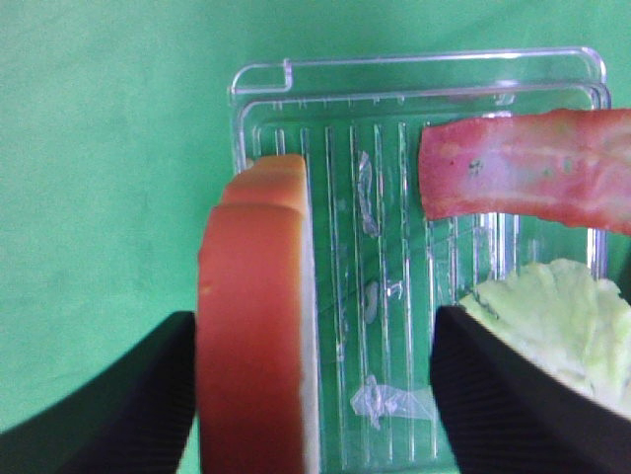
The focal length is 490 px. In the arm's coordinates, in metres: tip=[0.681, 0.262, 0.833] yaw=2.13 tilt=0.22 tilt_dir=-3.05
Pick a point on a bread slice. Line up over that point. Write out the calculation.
Bread slice: at (251, 326)
Going straight down, the gripper lands at: (287, 249)
Gap right in the picture ≈ -0.015 m
Gap up in the picture ≈ 0.016 m (measured parallel to the ground, though from here the point appears below the landing spot)
Picture right, in the arm's axes = (cos(yaw), sin(yaw)) = (cos(2.13), sin(2.13)) = (-0.531, 0.848)
Picture up, in the arm's axes = (-sin(yaw), cos(yaw)) = (-0.848, -0.531)
Move = gap right * picture right + gap up * picture up = -0.015 * (-0.531, 0.848) + 0.016 * (-0.848, -0.531) = (-0.006, -0.021) m
Target = tip + move = (0.681, 0.262) + (-0.006, -0.021) = (0.675, 0.241) m
Distance to move = sqrt((-0.006)^2 + (-0.021)^2) = 0.022 m
Already lined up (within 0.02 m)? 0.022 >= 0.02, so no
